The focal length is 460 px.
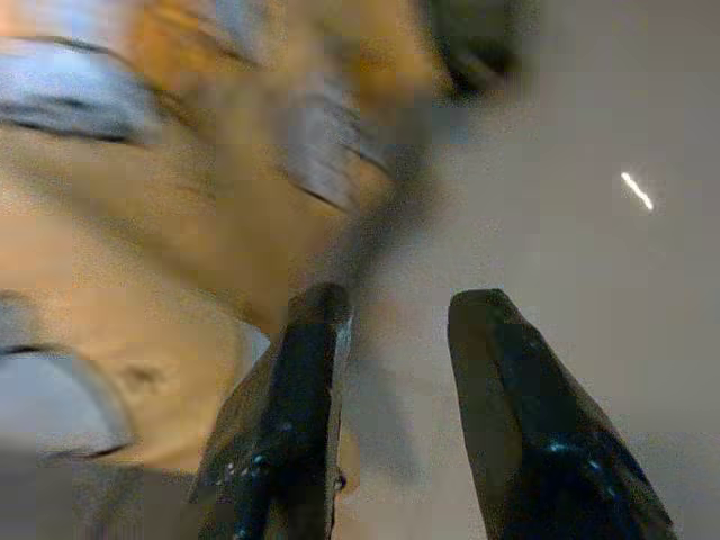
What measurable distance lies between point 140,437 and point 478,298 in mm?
381

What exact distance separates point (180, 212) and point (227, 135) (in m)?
0.101

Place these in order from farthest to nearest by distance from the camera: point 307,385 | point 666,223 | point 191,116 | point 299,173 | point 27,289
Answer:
1. point 666,223
2. point 299,173
3. point 191,116
4. point 27,289
5. point 307,385

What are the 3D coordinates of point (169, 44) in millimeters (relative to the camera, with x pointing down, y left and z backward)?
(-199, 170, -399)

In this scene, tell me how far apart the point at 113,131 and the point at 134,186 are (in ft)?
0.155

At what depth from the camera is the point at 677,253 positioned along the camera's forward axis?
799 millimetres

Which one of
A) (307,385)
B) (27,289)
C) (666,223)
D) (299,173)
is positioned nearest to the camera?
(307,385)

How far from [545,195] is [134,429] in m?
0.758

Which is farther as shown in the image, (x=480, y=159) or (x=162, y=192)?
(x=480, y=159)

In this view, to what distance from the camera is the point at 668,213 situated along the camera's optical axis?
0.815 metres

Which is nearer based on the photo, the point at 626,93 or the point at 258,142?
the point at 258,142

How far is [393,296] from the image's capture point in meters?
0.811

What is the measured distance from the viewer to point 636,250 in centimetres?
80.4

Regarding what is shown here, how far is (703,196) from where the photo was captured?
814 mm

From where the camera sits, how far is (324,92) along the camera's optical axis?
621mm

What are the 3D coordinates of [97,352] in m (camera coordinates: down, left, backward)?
(0.065, 0.211, -0.362)

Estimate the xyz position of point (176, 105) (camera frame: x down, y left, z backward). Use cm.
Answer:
(-15.3, 17.3, -42.1)

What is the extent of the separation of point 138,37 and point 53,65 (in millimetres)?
70

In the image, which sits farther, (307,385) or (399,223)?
(399,223)

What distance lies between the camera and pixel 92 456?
375mm

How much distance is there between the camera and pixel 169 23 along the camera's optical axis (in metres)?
0.401

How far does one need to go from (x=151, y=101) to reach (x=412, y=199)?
0.569 meters

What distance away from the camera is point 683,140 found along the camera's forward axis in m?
0.846
